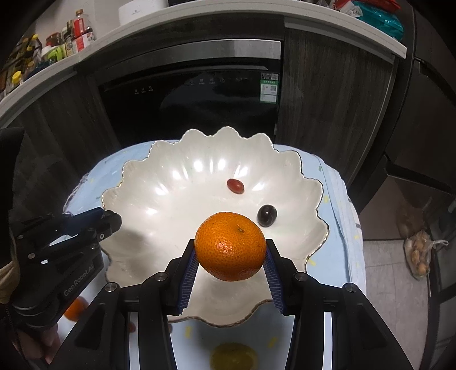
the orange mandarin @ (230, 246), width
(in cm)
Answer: 4.3 centimetres
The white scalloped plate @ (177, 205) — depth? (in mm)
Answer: 263 millimetres
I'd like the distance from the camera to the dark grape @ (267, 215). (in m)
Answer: 0.219 metres
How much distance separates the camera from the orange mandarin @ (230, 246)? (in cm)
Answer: 9.2 centimetres
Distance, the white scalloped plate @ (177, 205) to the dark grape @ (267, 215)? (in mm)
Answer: 136 millimetres
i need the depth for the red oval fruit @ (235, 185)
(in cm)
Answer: 26.3 centimetres
